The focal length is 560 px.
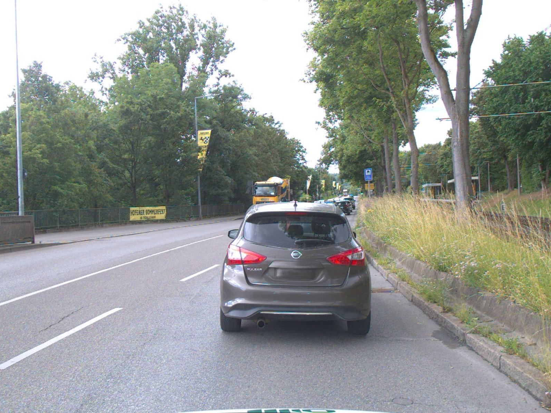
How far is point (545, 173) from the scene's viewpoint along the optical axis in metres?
46.7

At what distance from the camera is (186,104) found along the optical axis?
2073 inches

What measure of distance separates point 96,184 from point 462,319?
110 ft

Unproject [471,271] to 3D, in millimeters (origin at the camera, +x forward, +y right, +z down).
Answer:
(7579, 2642, 830)

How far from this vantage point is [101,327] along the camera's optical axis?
680 cm

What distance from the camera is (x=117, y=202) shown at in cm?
4666

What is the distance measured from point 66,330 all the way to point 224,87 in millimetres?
58806

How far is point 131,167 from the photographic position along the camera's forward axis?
51.7 meters

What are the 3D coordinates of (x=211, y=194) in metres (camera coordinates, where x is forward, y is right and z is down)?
(53.91, -6.23, -1.13)

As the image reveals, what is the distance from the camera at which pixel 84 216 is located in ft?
111

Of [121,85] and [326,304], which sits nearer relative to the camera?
[326,304]

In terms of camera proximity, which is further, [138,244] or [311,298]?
[138,244]

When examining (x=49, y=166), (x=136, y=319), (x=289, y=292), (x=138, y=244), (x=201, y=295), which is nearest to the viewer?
(x=289, y=292)

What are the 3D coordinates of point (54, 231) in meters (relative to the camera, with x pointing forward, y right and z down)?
(30.26, -12.16, 1.28)

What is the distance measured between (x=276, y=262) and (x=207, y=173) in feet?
166

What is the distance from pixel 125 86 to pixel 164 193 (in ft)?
38.8

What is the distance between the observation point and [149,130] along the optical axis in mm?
46244

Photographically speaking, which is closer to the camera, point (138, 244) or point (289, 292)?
point (289, 292)

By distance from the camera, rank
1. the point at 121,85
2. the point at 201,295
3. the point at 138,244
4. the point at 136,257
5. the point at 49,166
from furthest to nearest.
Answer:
1. the point at 121,85
2. the point at 49,166
3. the point at 138,244
4. the point at 136,257
5. the point at 201,295

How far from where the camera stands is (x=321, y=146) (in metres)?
71.1

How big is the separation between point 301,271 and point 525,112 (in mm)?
42897

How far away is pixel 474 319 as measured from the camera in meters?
6.36

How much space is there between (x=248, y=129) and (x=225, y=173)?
14.9 metres
